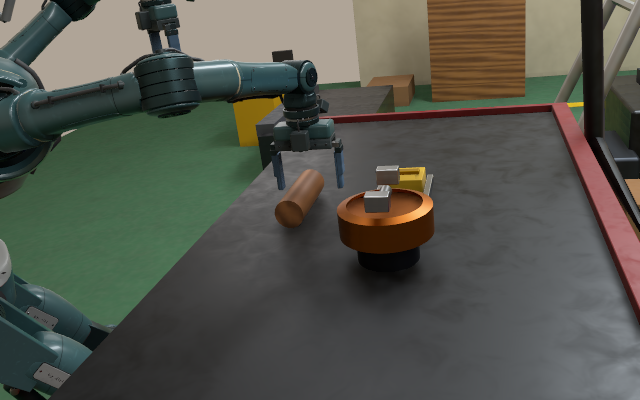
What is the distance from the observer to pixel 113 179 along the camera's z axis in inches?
177.57

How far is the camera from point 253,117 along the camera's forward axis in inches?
188.94

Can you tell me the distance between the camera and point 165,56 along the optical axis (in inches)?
33.93

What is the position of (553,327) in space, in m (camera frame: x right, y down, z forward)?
(0.291, 0.159, 0.761)

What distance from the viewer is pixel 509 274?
2.927 ft

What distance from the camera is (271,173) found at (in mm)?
1458

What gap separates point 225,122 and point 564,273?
5133 millimetres

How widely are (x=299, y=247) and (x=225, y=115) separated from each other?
16.958ft

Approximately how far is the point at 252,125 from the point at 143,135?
4.620 ft

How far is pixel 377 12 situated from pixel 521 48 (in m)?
1.587

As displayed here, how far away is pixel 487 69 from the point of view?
531.3cm

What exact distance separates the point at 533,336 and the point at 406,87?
4.885m

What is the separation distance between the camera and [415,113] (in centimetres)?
175.1

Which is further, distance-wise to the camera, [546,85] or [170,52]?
[546,85]

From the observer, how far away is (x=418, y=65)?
622.6cm

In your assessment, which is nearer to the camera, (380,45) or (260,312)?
(260,312)

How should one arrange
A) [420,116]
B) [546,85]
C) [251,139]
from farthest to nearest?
[546,85] → [251,139] → [420,116]

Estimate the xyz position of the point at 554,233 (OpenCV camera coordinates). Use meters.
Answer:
(0.382, 0.055, 0.995)

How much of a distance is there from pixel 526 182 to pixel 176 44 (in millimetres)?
758

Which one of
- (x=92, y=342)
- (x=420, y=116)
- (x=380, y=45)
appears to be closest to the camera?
(x=92, y=342)

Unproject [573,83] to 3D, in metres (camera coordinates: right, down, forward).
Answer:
(1.205, -0.554, 2.906)

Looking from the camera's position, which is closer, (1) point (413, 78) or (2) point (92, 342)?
(2) point (92, 342)

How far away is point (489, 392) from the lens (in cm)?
66.6
